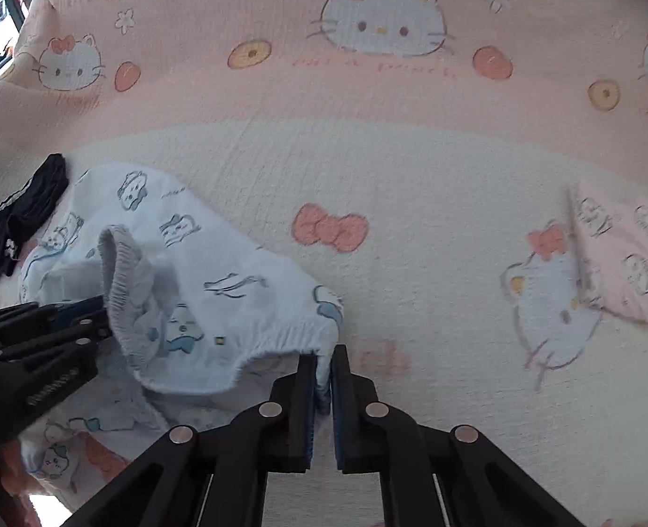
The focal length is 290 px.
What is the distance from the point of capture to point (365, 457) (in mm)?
61

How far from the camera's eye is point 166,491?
0.041 meters

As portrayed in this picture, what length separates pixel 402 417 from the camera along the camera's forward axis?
0.071 metres

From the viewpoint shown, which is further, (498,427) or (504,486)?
(498,427)

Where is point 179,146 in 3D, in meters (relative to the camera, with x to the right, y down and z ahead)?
(-0.171, -0.142, 0.295)

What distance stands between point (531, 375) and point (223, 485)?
0.233 metres

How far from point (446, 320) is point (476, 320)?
0.085ft

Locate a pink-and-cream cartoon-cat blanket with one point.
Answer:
[416,161]

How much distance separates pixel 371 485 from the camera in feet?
0.515

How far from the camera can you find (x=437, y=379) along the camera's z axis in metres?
0.182

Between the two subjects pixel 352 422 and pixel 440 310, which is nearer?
pixel 352 422

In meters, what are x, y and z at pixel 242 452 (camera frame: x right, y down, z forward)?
(-0.019, 0.045, 0.056)

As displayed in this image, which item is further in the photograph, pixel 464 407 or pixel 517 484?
pixel 464 407

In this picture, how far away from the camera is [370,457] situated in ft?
0.202

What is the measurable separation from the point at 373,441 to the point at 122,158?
1.370ft

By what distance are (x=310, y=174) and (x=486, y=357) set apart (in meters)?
0.216

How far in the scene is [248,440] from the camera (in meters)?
0.061

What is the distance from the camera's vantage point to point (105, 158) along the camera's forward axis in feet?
1.019
